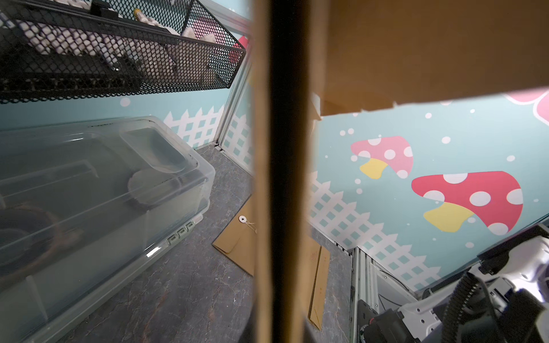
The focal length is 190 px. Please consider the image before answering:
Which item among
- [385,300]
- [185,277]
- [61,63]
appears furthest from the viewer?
[385,300]

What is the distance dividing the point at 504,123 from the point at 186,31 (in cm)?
81.0

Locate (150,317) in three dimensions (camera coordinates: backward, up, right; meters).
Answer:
(-0.348, -0.257, -0.231)

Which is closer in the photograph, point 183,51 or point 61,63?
point 61,63

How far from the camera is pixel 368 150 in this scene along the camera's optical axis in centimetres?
65.1

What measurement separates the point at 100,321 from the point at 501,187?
980 mm

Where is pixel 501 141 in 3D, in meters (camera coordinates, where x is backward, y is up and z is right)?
(-0.516, 0.062, 0.605)

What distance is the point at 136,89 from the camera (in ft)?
0.799

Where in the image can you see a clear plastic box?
(103, 192)

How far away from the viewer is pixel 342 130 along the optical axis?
664 millimetres

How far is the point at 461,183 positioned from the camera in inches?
22.88

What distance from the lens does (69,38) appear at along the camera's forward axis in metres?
0.182

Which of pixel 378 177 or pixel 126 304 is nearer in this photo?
pixel 126 304

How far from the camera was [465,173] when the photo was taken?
569 millimetres

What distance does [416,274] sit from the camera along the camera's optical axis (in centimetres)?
73.0

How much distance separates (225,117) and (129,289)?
606 millimetres

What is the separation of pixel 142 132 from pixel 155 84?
0.134 metres

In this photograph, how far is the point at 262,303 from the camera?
69 mm
